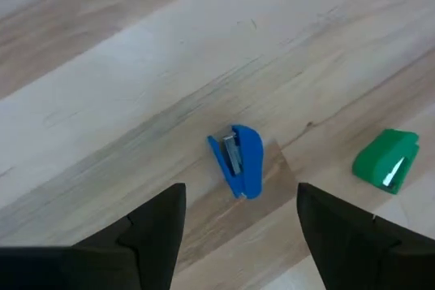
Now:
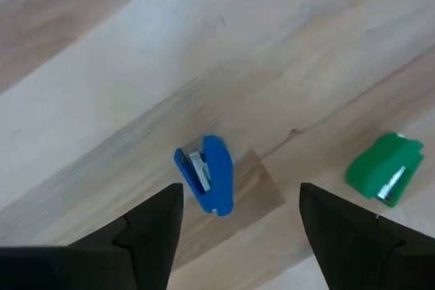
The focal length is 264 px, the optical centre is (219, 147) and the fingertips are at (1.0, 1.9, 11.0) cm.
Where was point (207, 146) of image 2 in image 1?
[240, 131]
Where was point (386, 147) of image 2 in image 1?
[388, 139]
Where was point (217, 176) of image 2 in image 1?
[248, 159]
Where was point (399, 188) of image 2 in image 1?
[400, 176]
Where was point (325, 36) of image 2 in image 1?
[339, 42]
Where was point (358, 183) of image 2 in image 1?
[365, 173]
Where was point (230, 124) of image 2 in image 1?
[256, 116]
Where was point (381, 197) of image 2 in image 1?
[386, 185]
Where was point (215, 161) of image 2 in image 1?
[248, 145]
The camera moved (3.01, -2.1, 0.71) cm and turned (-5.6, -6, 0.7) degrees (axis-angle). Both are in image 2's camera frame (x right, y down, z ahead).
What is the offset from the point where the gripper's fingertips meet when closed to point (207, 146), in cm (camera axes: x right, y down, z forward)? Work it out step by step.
Match in image 1: (240, 131)
Lens distortion: small
Without the rotation = (240, 131) rotated by (5.6, 6, -0.7) degrees = (268, 104)
Shift in x = 268 − 207 = 61 px
Pixels from centre = 268 − 219 = 49 px
Depth = (focal length × move right − pixels from centre × move ahead) / shift = (264 × 3.01 − 49 × 0.71) / 61 = (794.64 − 34.79) / 61 = 759.85 / 61 = 12.5 cm
Right of the camera = (x − centre x) × depth / focal length = (207 − 219) × 12.5 / 264 = -0.6 cm
Down from the camera = (y − centre y) × depth / focal length = (146 − 147) × 12.5 / 264 = 0.0 cm
Offset = (right, down, depth) − fingertips = (-0.6, 0.0, 12.5) − (1.0, 1.9, 11.0) = (-1.6, -1.9, 1.5) cm
Between the fingers? no
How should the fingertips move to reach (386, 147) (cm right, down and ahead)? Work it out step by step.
Match in image 1: (388, 139)
Lens distortion: small
Without the rotation = (388, 139) rotated by (5.6, 6, -0.7) degrees = (431, 109)
Shift in x = 431 − 386 = 45 px
Pixels from centre = 431 − 219 = 212 px
Depth = (focal length × move right − pixels from centre × move ahead) / shift = (264 × 3.01 − 212 × 0.71) / 45 = (794.64 − 150.52) / 45 = 644.12 / 45 = 14.3 cm
Right of the camera ≈ 9.2 cm
Down from the camera ≈ 0.0 cm
Offset = (right, down, depth) − fingertips = (9.2, 0.0, 14.3) − (1.0, 1.9, 11.0) = (8.2, -1.9, 3.3) cm
Between the fingers? no
